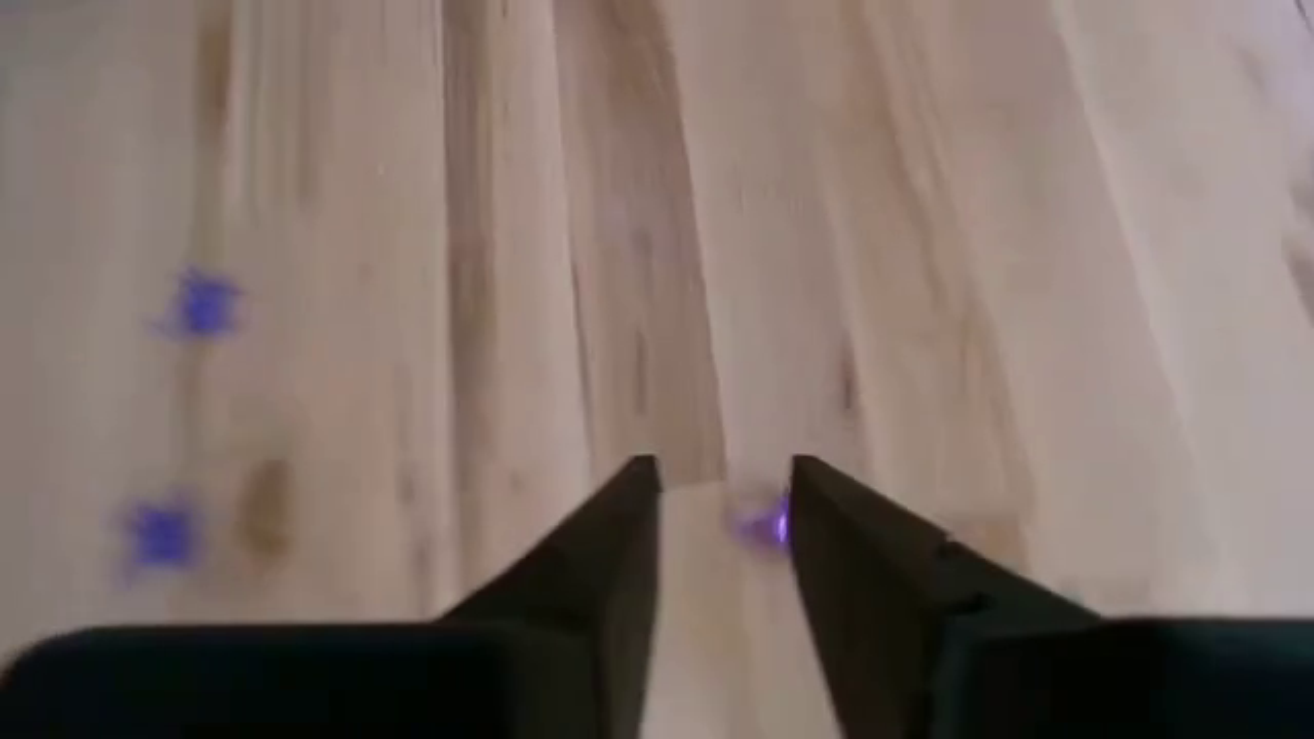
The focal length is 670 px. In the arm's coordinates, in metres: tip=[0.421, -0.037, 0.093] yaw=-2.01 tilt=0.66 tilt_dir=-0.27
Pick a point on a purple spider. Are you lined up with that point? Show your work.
Purple spider: pixel (764, 528)
Going straight down, the gripper lands at: (746, 521)
Offset right in the image ~ 0.005 m
Offset up in the image ~ -0.002 m
Image right, in the arm's axes = (cos(yaw), sin(yaw)) = (cos(-2.01), sin(-2.01)) = (-0.425, -0.905)
Image up, in the arm's axes = (-sin(yaw), cos(yaw)) = (0.905, -0.425)
Move = offset right * image right + offset up * image up = 0.005 * (-0.425, -0.905) + (-0.002) * (0.905, -0.425) = (-0.004, -0.004) m
Target = tip + move = (0.421, -0.037) + (-0.004, -0.004) = (0.417, -0.041) m
Length of the move = sqrt((-0.004)**2 + (-0.004)**2) = 0.006 m
Lined up (within 0.02 m)? 0.006 < 0.02, so yes
